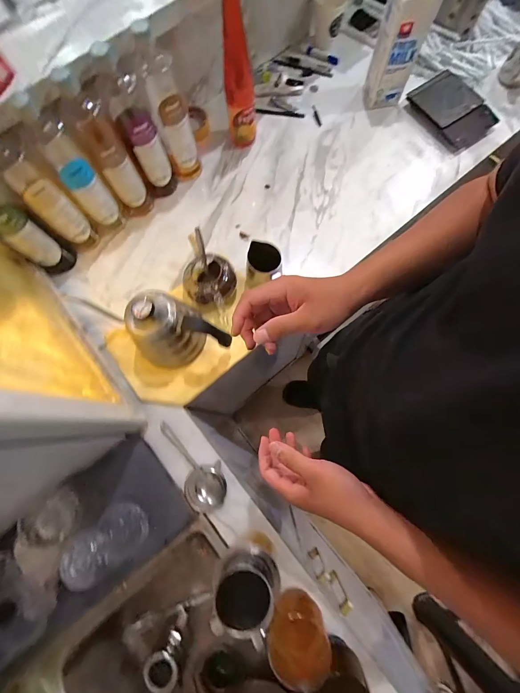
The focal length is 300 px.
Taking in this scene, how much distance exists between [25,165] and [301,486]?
63.9 cm

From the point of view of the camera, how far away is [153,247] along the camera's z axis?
0.653 m

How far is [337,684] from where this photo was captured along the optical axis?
0.388 meters

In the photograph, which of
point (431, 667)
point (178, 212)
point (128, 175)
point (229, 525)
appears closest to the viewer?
point (229, 525)

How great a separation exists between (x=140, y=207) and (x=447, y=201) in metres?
0.595

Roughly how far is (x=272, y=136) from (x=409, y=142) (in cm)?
32.7

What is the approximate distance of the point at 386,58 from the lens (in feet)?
2.033

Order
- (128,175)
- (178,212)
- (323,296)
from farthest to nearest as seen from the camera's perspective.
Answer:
(178,212) → (128,175) → (323,296)

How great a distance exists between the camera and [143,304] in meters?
0.466

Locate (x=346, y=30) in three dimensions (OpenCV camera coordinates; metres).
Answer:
(0.213, -0.782, 0.752)

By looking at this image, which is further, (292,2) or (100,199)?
(292,2)

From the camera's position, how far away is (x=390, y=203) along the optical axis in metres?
0.658

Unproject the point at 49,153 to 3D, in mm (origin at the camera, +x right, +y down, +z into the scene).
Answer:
(-337, -309, 487)

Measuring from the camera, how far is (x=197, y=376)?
583 mm

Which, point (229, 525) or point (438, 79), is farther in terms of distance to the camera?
point (438, 79)

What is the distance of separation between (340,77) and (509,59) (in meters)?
0.379

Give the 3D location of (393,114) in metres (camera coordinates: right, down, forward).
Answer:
(0.317, -0.549, 0.721)

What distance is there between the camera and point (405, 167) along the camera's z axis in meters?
0.684

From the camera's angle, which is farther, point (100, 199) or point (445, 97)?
point (445, 97)

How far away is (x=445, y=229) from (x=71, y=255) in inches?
26.01

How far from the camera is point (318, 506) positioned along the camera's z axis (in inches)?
13.24

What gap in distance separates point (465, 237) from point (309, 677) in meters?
0.582

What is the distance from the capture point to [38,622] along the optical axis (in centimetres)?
46.2
